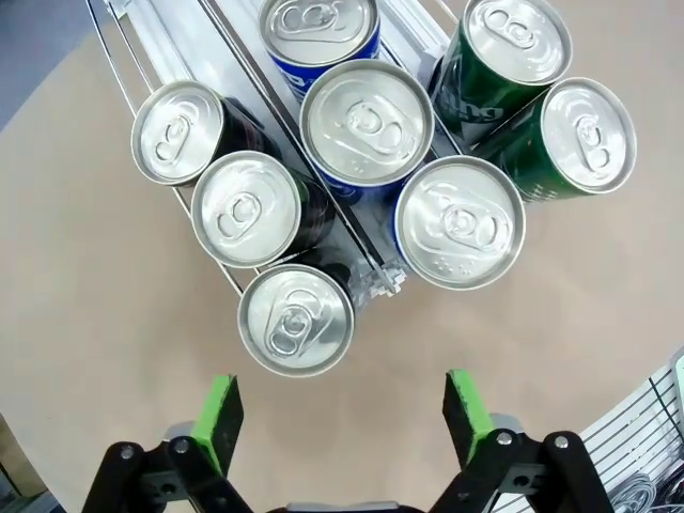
Prompt: Say which is more distant from the camera: the spot at pixel column 470, row 387 or the spot at pixel column 244, row 208.
Response: spot at pixel column 244, row 208

Prompt: Can you see whether the spot at pixel column 302, row 49 or the spot at pixel column 226, row 37 is farther from the camera?
Response: spot at pixel column 226, row 37

Prompt: How far away does the spot at pixel column 76, row 63 sit from the point where this was shot? (in m) Just the number.
Response: 0.292

Prompt: Are the camera and the spot at pixel column 275, row 98 separated by more than 0.2 m? True or false?
Response: True.

Prompt: The spot at pixel column 33, row 306 — depth? (in m) Just the number.
Response: 0.317

